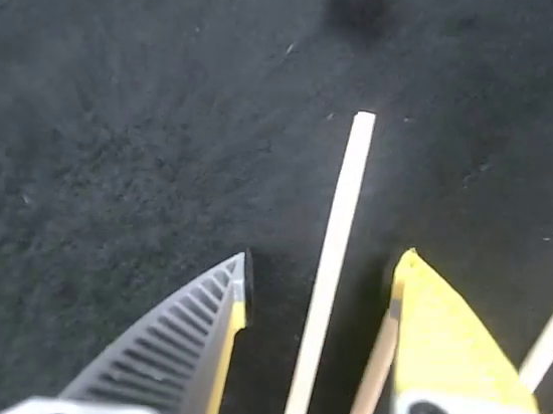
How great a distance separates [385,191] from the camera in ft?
0.400

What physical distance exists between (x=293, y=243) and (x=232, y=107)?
0.127ft

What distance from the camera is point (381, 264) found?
0.127 metres

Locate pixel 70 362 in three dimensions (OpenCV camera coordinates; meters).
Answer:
(-0.053, 0.040, 0.120)

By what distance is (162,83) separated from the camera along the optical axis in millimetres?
106

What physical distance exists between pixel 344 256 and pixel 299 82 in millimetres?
48

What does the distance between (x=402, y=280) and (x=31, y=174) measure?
0.092 meters

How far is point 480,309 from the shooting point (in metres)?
0.136

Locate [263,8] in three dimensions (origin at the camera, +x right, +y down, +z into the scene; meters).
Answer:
(-0.003, -0.046, 0.106)

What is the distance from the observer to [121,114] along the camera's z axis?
0.350ft

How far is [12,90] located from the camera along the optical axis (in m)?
0.102

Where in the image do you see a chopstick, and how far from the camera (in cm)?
(351, 174), 11.9 cm

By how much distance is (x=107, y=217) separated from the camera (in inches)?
4.42

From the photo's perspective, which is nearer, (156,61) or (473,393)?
(473,393)

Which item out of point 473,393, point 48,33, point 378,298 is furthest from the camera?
point 378,298

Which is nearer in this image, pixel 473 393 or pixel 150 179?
pixel 473 393

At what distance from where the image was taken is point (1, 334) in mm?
115

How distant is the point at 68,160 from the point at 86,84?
0.018 m
